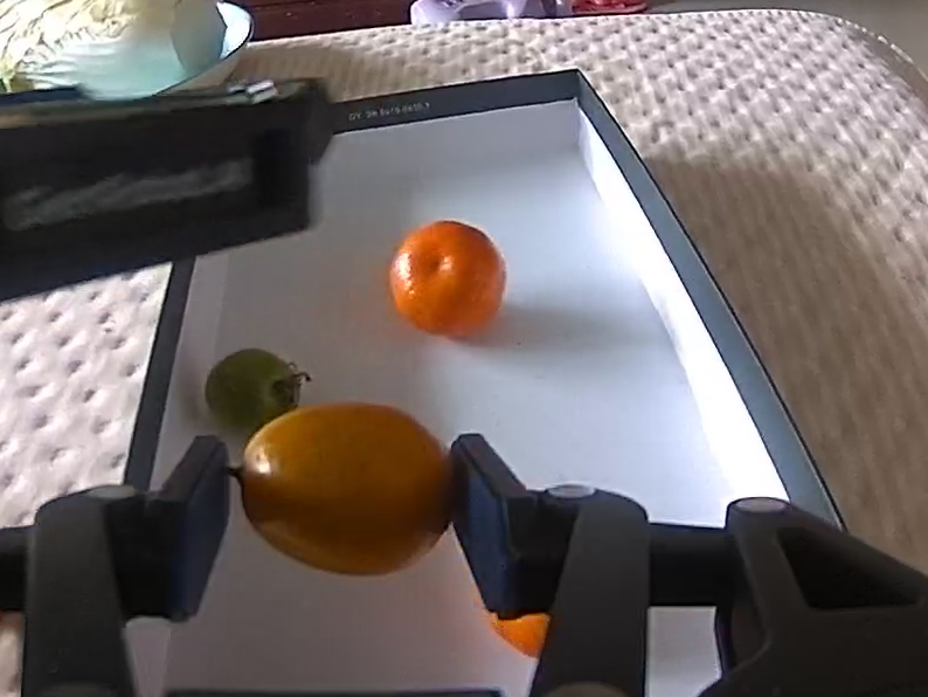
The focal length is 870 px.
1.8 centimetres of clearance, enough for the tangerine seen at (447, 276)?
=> no
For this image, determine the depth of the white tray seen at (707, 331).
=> 25.3 centimetres
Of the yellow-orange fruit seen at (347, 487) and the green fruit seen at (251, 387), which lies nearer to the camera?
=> the yellow-orange fruit
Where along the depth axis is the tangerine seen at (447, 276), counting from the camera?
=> 29.0 centimetres
